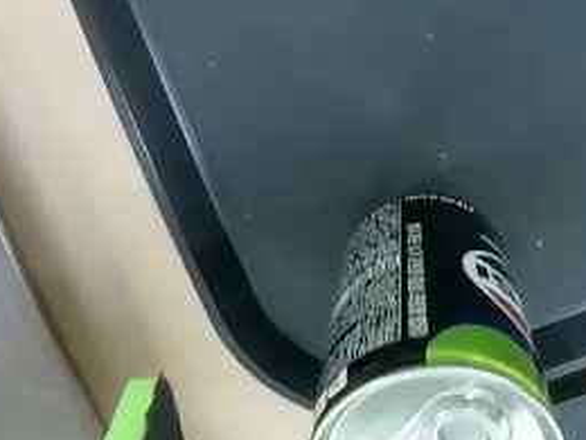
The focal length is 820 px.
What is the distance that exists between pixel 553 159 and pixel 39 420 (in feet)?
0.698

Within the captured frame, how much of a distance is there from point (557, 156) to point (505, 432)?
4.74 inches

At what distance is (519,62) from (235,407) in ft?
0.514

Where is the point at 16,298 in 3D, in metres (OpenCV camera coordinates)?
(-0.101, 0.030, 0.287)

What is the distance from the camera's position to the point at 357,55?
0.246m

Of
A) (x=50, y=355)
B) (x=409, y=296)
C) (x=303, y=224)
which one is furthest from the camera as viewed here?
(x=50, y=355)

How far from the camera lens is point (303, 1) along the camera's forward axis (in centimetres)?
24.2

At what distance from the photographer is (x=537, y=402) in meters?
0.151

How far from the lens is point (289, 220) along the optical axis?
26.6 centimetres

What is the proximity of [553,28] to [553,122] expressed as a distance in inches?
1.17

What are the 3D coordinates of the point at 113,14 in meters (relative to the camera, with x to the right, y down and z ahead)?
(-0.058, -0.064, 0.250)

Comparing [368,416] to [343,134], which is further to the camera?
[343,134]

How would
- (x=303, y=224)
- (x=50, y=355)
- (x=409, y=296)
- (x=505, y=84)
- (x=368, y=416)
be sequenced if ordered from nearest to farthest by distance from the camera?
(x=368, y=416) → (x=409, y=296) → (x=505, y=84) → (x=303, y=224) → (x=50, y=355)

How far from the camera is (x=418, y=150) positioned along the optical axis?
0.830 feet

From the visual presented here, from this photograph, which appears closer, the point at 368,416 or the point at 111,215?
the point at 368,416

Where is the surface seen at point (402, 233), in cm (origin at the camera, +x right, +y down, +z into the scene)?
(2.9, 0.4, 21.9)

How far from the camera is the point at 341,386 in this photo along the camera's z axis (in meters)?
0.162

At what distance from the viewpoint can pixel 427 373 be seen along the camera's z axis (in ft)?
0.498

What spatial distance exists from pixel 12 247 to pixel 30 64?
65 millimetres

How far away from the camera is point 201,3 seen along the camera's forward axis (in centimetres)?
24.6

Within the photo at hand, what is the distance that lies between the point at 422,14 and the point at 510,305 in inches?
3.84

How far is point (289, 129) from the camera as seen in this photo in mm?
256

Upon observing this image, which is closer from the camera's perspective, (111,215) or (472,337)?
(472,337)
